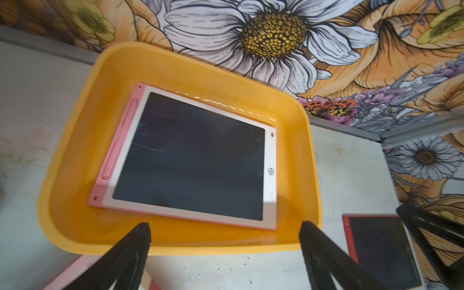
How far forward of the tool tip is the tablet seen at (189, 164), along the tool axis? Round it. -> About 16 cm
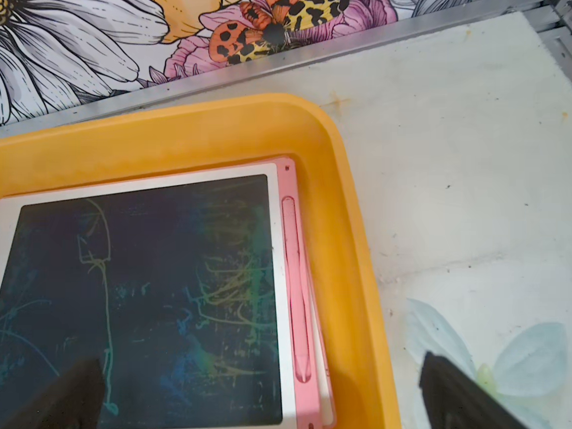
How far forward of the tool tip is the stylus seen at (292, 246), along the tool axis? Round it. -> About 15 cm
